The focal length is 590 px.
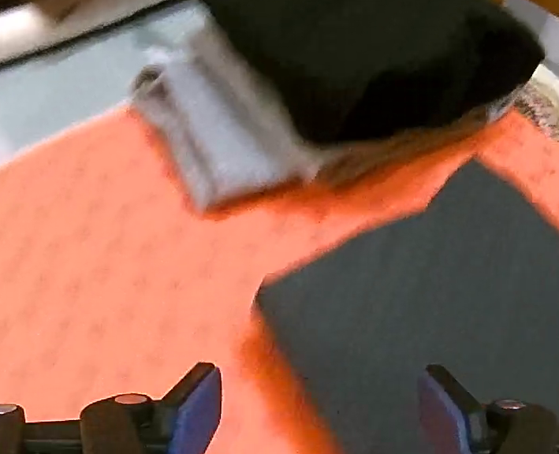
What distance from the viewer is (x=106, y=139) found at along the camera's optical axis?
35.4cm

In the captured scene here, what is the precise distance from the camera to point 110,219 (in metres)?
0.316

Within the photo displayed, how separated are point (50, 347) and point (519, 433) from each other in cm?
23.8

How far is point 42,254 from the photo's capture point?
30.0 cm

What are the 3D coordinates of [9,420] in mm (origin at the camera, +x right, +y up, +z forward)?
(-46, -32, 88)

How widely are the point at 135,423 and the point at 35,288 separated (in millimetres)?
212

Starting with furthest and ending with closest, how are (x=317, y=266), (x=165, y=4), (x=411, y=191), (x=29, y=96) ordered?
(x=165, y=4) → (x=29, y=96) → (x=411, y=191) → (x=317, y=266)

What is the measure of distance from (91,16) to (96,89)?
6.6 centimetres

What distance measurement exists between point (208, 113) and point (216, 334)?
0.408 ft

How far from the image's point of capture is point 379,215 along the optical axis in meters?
0.329

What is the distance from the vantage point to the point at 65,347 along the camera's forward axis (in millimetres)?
268

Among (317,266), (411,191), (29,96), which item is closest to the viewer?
(317,266)

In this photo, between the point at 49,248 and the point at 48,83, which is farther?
the point at 48,83

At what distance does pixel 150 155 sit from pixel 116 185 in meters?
0.030

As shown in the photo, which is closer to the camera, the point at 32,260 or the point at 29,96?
the point at 32,260

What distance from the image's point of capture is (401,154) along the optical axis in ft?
1.130

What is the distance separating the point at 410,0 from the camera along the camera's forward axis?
29.1cm

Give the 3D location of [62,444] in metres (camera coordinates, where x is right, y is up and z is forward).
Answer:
(-0.036, -0.035, 0.088)

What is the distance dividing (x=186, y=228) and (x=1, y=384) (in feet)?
0.415

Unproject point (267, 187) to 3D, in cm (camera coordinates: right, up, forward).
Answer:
(-0.6, 2.1, 31.7)

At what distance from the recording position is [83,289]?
0.946 feet

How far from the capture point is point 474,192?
27.2 cm

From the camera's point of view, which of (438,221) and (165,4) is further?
(165,4)
